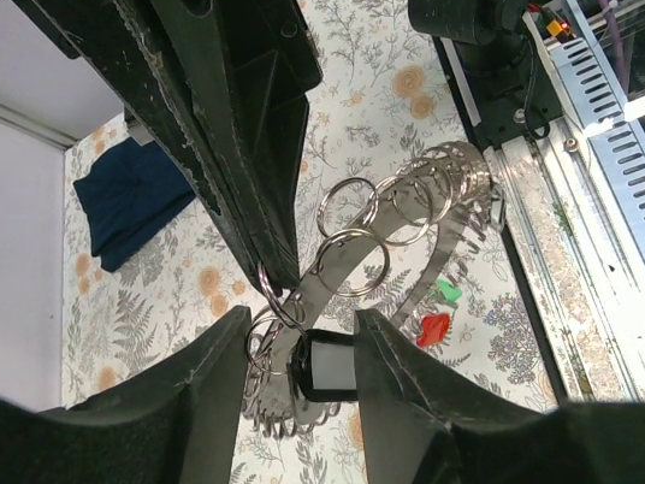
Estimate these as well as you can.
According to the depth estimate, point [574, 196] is 43.0cm from the camera.
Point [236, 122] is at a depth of 12.6cm.
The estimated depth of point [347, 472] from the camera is 46.8cm.
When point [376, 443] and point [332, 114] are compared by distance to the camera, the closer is point [376, 443].
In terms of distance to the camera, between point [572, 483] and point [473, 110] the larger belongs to point [473, 110].
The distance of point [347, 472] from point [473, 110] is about 39.8cm.
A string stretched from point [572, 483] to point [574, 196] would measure 45.0cm.
